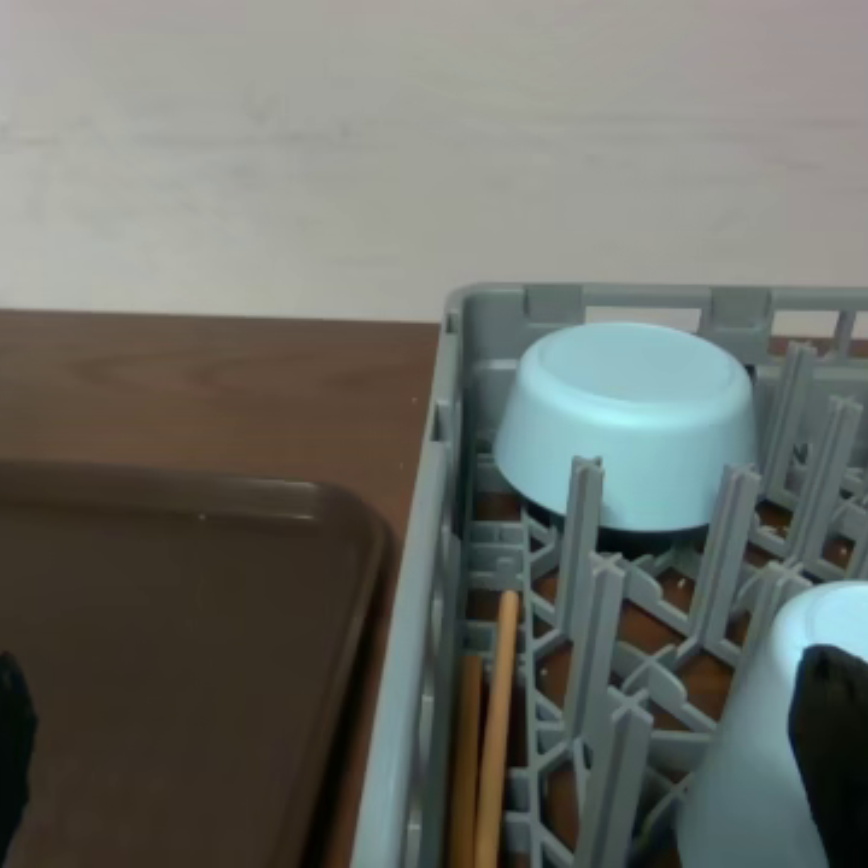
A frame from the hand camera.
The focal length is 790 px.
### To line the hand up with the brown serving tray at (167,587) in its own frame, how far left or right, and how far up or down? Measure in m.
left: 0.107 and down: 0.147

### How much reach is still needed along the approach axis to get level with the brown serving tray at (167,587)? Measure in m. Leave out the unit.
0.229

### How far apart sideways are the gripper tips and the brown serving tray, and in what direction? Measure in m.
left: 0.107

